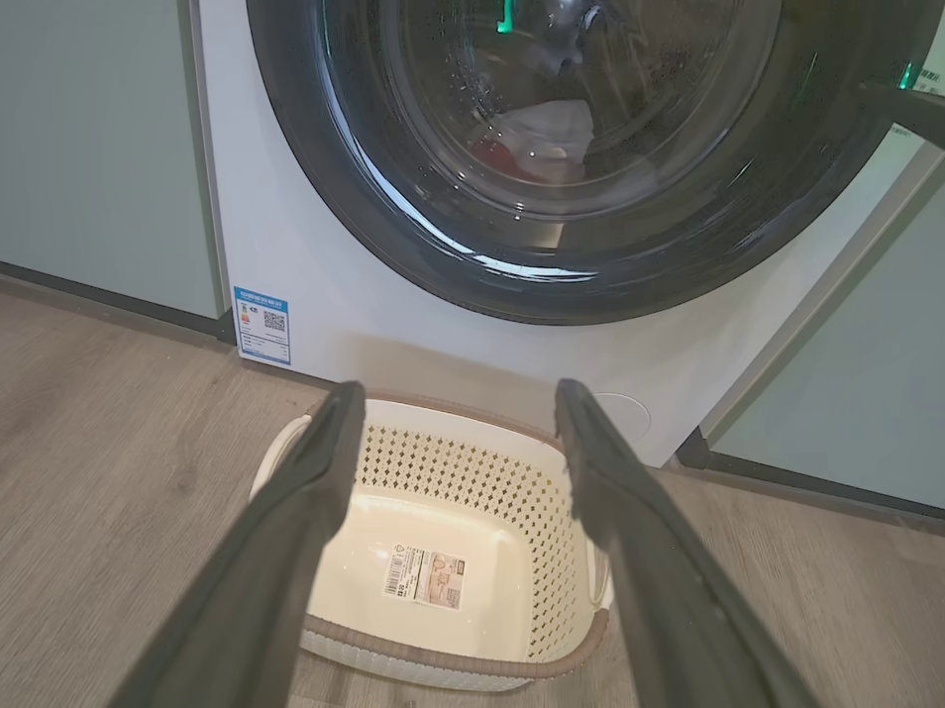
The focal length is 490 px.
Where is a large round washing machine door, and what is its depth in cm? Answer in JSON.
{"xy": [536, 293], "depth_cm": 46.6}
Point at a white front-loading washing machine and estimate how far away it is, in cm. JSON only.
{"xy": [319, 331], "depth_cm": 60.4}
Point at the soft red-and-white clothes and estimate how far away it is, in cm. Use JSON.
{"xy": [541, 133], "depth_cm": 42.6}
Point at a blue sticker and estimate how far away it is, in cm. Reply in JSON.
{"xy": [260, 326], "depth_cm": 61.8}
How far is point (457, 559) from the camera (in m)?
0.535
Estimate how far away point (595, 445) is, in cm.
8.0
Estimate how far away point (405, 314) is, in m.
0.563
